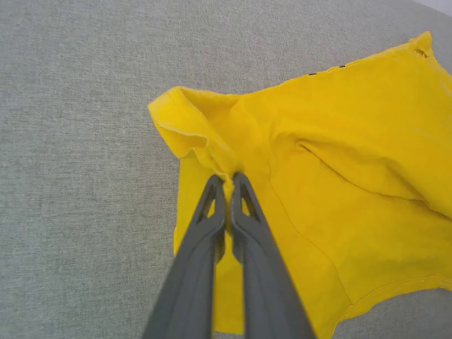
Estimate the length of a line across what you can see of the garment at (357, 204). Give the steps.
Real size ≈ 19.4 cm
Edges: (328, 69), (379, 301)
Size in pixels = √((379 − 328)² + (301 − 69)²) = 238 px
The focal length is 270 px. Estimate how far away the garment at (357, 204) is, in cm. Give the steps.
Depth = focal length × real size / size in pixels = 270 × 19.4 / 238 = 22.0 cm
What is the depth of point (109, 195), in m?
0.16
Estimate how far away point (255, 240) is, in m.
0.07
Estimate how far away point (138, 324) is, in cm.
14.7
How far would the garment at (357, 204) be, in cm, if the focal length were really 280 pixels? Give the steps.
Depth = focal length × real size / size in pixels = 280 × 19.4 / 238 = 22.8 cm
